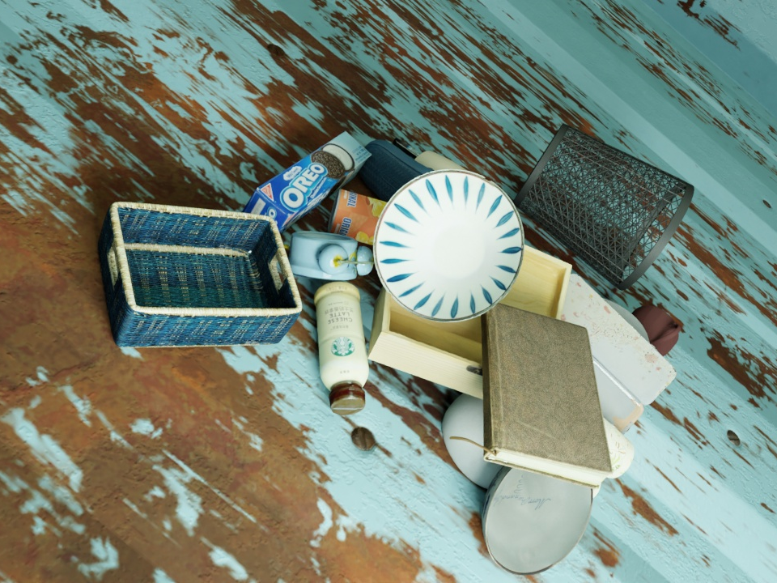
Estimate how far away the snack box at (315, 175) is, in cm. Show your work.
Edges: (254, 214), (355, 140)
Physical size: about 17.4 cm
Size in pixels = sqrt((355 - 254)^2 + (214 - 140)^2) = 125 px
Focal length: about 740 px
Depth = focal length * physical size / size in pixels = 740 * 17.4 / 125 = 103.0 cm
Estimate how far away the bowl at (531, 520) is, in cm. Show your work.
Edges: (482, 518), (589, 518)
Physical size: about 12.4 cm
Size in pixels = 589 - 482 = 107 px
Depth = focal length * physical size / size in pixels = 740 * 12.4 / 107 = 85.8 cm
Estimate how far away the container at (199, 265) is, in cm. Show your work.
Edges: (101, 276), (293, 276)
Physical size: about 21.1 cm
Size in pixels = 293 - 101 = 192 px
Depth = focal length * physical size / size in pixels = 740 * 21.1 / 192 = 81.3 cm
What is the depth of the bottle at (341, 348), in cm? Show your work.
Edges: (334, 281), (349, 414)
Physical size: about 15.7 cm
Size in pixels = sqrt((349 - 334)^2 + (414 - 281)^2) = 134 px
Depth = focal length * physical size / size in pixels = 740 * 15.7 / 134 = 86.7 cm
